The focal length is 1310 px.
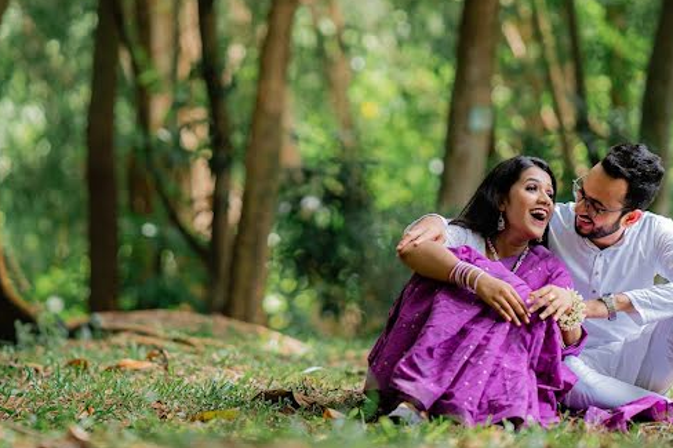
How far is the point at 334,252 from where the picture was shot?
42.4 feet

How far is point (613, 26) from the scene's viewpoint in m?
17.9

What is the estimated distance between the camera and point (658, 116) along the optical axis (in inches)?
446

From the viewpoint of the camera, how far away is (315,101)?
920 inches

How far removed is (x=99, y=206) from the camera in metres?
12.5

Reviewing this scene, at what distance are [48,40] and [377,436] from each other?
15.1 m

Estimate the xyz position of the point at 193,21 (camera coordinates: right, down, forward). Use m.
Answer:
(-1.93, -2.73, 17.57)

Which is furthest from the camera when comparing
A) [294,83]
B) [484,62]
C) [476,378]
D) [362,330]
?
[294,83]

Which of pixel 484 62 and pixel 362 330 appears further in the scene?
pixel 362 330

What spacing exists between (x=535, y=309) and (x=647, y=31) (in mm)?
13048

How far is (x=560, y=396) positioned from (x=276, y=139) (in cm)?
622

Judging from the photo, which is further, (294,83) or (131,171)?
(294,83)

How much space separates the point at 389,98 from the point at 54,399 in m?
20.1

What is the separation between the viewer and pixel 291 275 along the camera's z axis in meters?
13.6

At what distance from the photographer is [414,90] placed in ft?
79.0

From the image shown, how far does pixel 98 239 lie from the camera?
12.5 metres

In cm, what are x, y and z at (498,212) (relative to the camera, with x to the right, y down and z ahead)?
(67, -5, 546)

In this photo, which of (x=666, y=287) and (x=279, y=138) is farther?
(x=279, y=138)

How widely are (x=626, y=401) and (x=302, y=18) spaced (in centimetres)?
1715

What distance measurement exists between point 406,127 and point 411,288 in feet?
61.8

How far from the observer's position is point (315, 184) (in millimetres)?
13182

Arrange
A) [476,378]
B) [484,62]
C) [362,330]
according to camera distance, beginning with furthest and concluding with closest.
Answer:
[362,330] → [484,62] → [476,378]

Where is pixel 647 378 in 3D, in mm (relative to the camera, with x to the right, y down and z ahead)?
(1346, 667, 5757)
